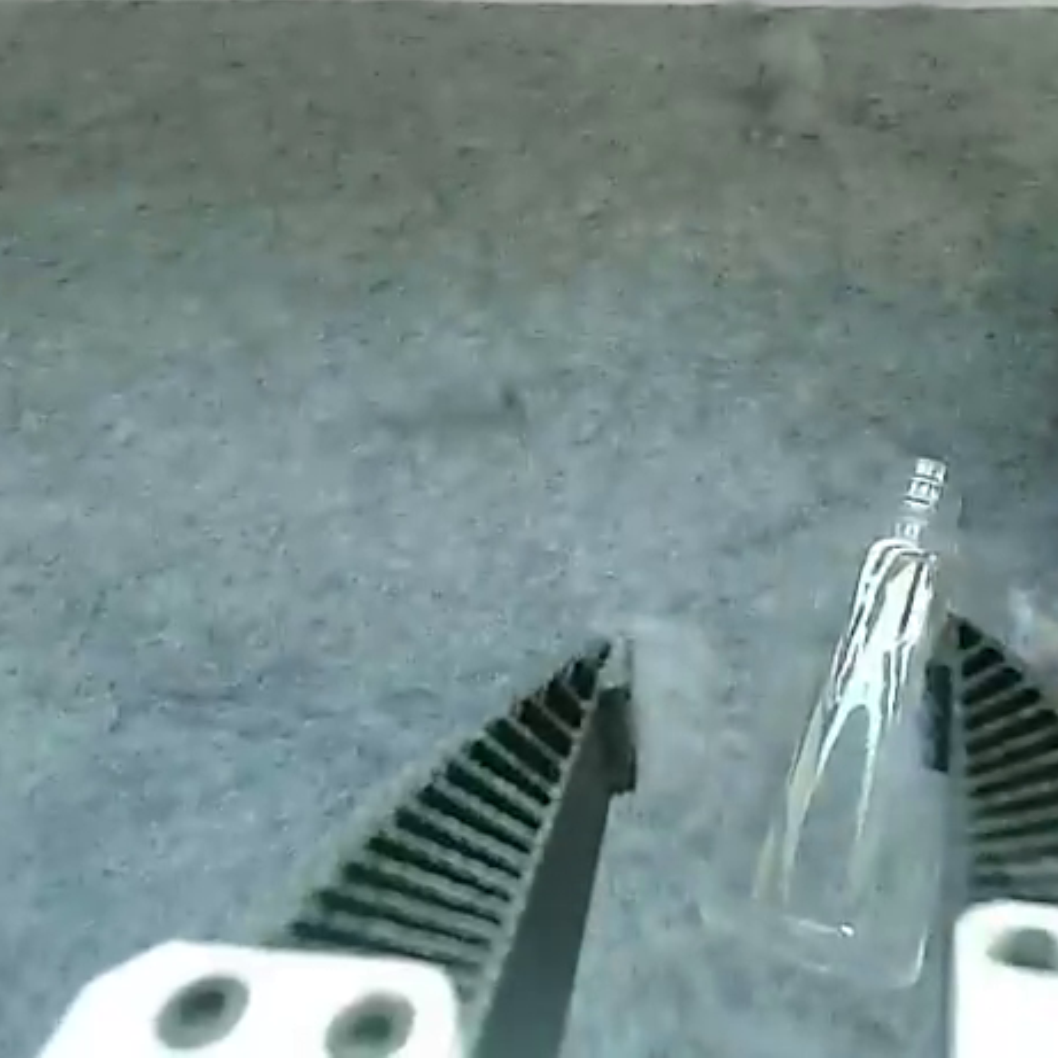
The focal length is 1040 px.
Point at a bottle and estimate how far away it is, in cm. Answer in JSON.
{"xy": [836, 887], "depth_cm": 21.6}
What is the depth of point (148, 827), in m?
0.230
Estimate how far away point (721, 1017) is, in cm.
20.4
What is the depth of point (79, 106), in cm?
37.4
